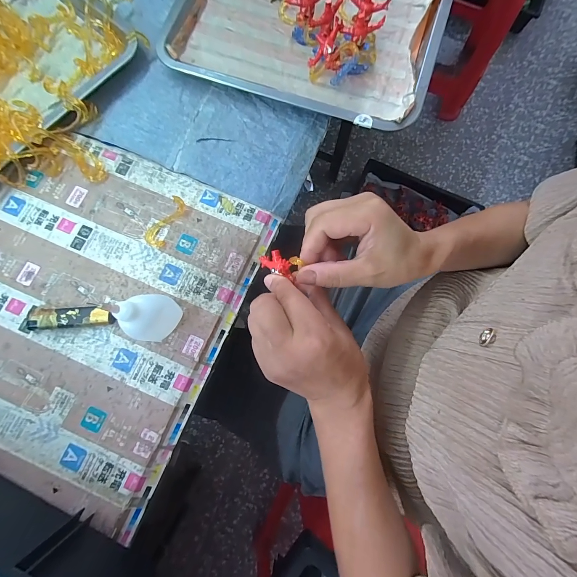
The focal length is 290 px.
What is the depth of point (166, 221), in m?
0.31
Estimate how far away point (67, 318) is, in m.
0.28
